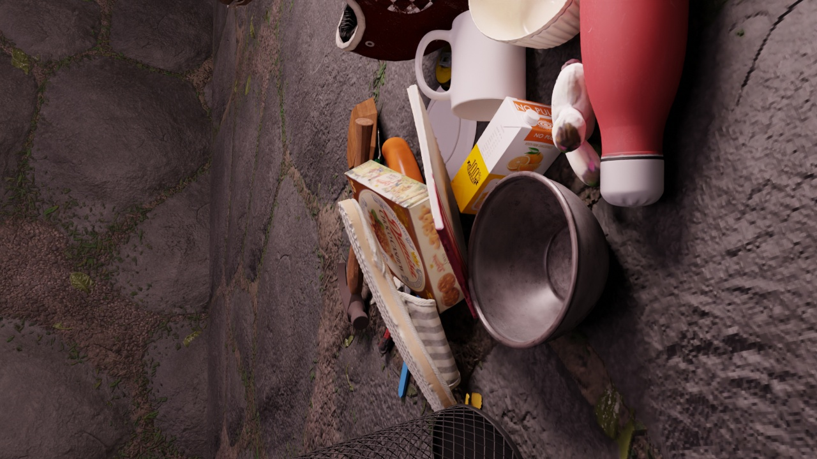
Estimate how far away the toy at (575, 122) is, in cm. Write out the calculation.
Endpoints: (570, 59), (585, 184)
Actual span: about 10.2 cm
Span in the image = sqrt((585 - 570)^2 + (184 - 59)^2) = 126 px
Focal length: about 590 px
Depth = focal length * actual span / span in the image = 590 * 10.2 / 126 = 47.8 cm
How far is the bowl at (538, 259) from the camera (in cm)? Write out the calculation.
Endpoints: (528, 171), (528, 348)
Actual span: about 14.9 cm
Span in the image = 348 - 171 = 177 px
Depth = focal length * actual span / span in the image = 590 * 14.9 / 177 = 49.7 cm
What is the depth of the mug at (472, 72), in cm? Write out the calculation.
Endpoints: (414, 65), (525, 65)
Actual span: about 11.1 cm
Span in the image = 525 - 414 = 111 px
Depth = focal length * actual span / span in the image = 590 * 11.1 / 111 = 59.0 cm
